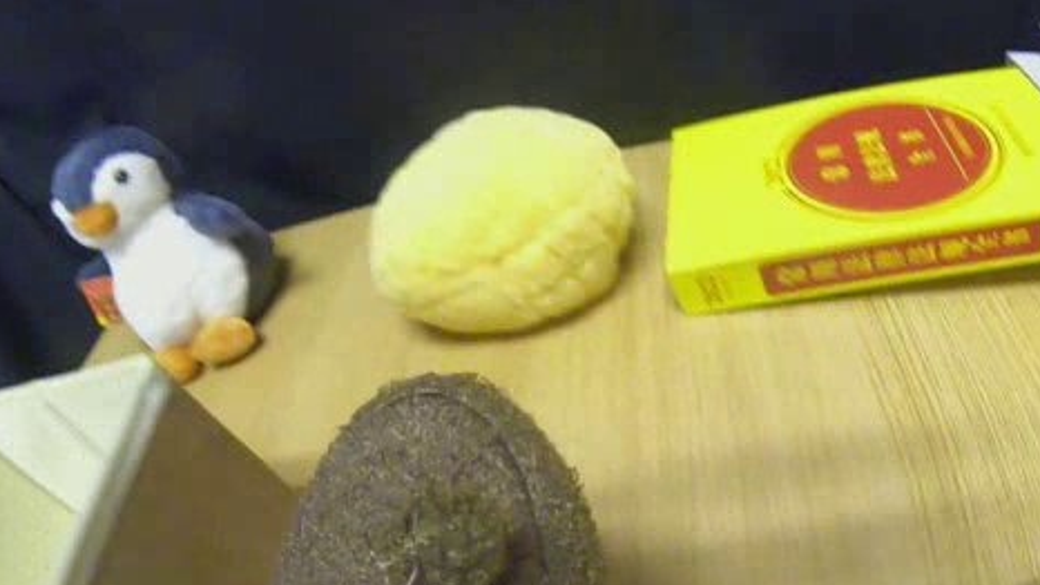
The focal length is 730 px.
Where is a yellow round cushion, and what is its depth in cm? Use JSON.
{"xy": [501, 217], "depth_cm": 37.6}
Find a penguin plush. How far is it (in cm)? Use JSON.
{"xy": [166, 248], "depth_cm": 47.3}
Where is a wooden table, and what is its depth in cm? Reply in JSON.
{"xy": [860, 458], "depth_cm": 32.3}
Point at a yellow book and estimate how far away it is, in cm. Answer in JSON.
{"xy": [882, 190], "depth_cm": 36.7}
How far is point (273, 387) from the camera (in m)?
0.494
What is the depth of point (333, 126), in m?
0.670
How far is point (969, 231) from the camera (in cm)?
33.2
